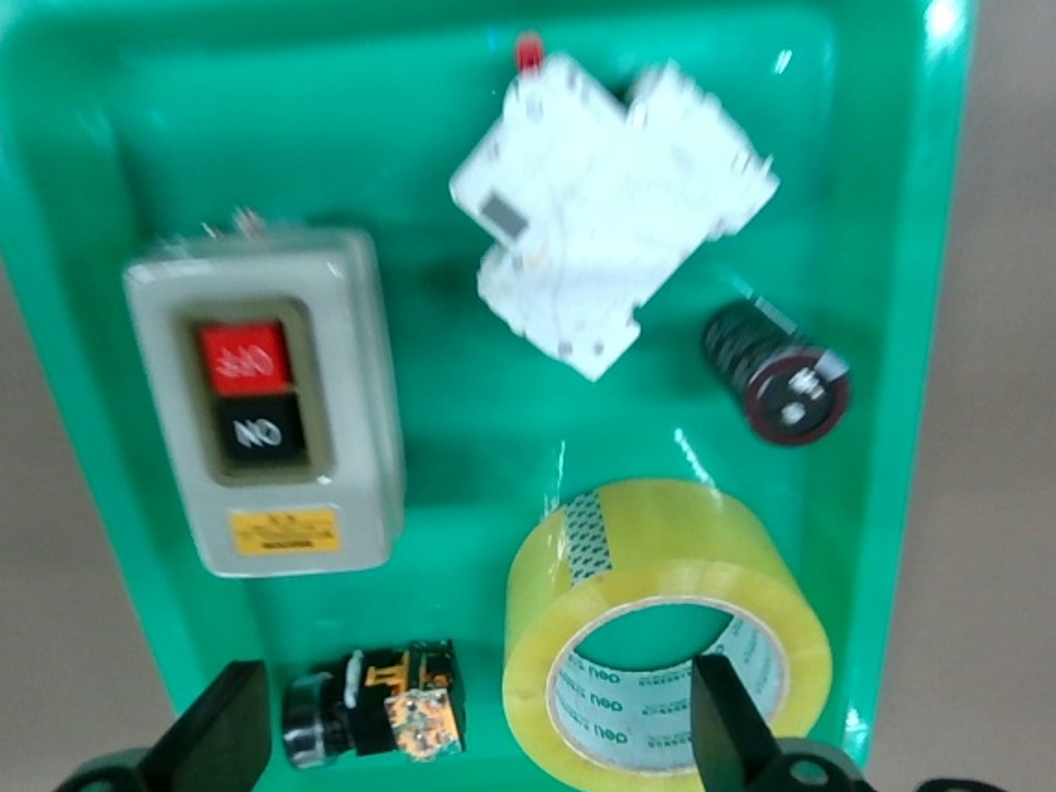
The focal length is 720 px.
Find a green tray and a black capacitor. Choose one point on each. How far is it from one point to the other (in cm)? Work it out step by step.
Green tray: at (135, 96), depth ≈ 20.6 cm
Black capacitor: at (791, 383), depth ≈ 19.4 cm
Offset across the image ≈ 20.3 cm
Depth offset = 20.6 − 19.4 = 1.2 cm
Total distance = √(offset across the image² + depth offset²) = √(20.3² + 1.2²) = 20.3 cm
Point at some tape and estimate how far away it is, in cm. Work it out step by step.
Position in the image: (647, 549)
Opposite edges: (510, 721), (781, 562)
Span in pixels = √((781 − 510)² + (721 − 562)²) = 314 px
Real span ≈ 10.7 cm
Depth = focal length × real span / span in pixels = 720 × 10.7 / 314 = 24.5 cm
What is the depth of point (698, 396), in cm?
25.0
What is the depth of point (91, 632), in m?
0.285
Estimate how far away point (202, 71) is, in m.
0.203
